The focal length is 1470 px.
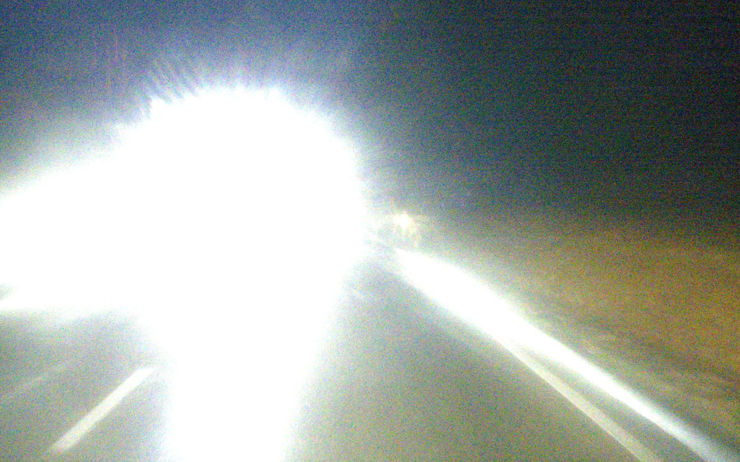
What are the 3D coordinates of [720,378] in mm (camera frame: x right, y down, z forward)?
(2832, 1186, 11858)

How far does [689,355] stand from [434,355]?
249cm

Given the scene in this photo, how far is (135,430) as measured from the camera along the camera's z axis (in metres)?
9.45

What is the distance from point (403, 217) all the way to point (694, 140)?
2236 cm

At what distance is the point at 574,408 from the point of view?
11.0 meters

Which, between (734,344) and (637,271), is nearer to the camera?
(734,344)

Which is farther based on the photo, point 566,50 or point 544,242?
point 566,50

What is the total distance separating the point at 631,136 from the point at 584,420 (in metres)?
21.3

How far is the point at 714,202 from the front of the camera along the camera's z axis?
2166 centimetres

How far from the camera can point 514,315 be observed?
60.8 feet

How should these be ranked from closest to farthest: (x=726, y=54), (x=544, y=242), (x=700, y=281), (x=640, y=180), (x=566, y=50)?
(x=700, y=281) < (x=726, y=54) < (x=544, y=242) < (x=640, y=180) < (x=566, y=50)

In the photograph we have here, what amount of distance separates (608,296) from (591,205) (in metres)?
13.5

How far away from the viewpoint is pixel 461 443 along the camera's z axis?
918cm

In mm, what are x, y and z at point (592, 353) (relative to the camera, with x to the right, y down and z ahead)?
(2068, 1128, 13651)

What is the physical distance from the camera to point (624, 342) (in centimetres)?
1456

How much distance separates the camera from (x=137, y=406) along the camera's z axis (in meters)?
10.6

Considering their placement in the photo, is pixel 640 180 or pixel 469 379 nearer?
pixel 469 379

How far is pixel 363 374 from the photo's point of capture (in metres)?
12.7

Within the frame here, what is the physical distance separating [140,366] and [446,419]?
3797 mm

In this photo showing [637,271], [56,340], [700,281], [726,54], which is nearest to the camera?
[56,340]

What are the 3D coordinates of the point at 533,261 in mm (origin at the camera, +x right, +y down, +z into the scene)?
(3063, 571, 27478)

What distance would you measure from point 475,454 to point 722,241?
32.0 ft

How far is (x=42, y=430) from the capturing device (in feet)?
30.6
